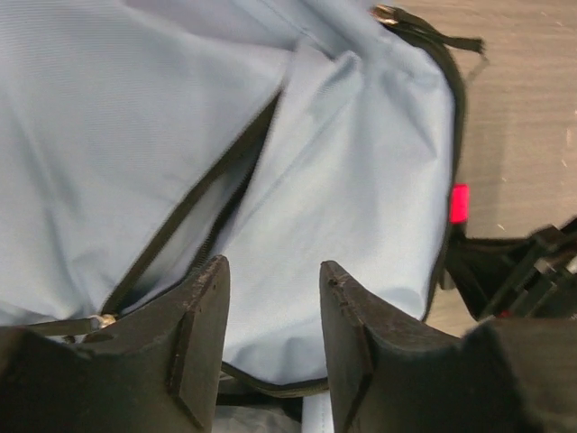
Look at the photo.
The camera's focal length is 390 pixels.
**Question:** Going by depth from the camera, is the point at 108,297 the nearer one relative to the point at 197,363? True or false?
**Answer:** false

**Question:** Going by depth from the camera, is the point at 210,228 the nearer one relative to the point at 483,62? True or false?
**Answer:** true

**Question:** Going by depth from the camera, is the point at 571,211 the nearer one relative to the point at 398,221? True or false?
**Answer:** false

**Question:** Estimate how far from the lens the point at 280,152 is.
**Answer:** 22.1 cm

**Question:** Tell me how far it is between the point at 197,363 and the point at 483,62.
**Answer:** 37.2 cm

